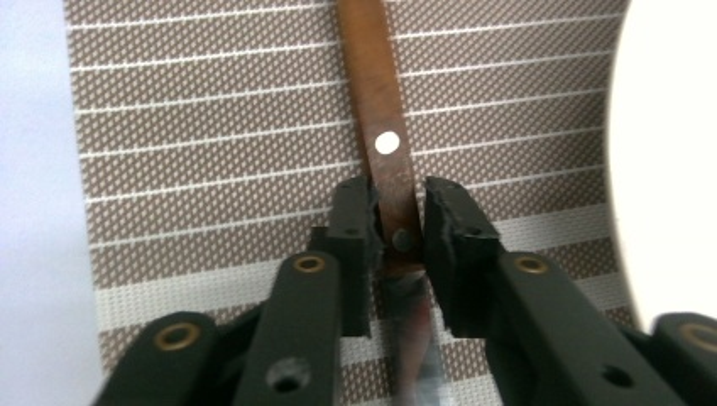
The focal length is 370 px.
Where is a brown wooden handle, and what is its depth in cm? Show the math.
Location: (391, 163)
Edges: (359, 139), (404, 130)
Size in the image = sqrt((404 - 359)^2 + (139 - 130)^2) = 46 px
True size: about 1.2 cm
Depth = focal length * true size / size in the image = 370 * 1.2 / 46 = 9.7 cm
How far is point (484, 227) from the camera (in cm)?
7.5
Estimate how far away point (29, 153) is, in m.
0.10
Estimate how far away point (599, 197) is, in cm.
12.0
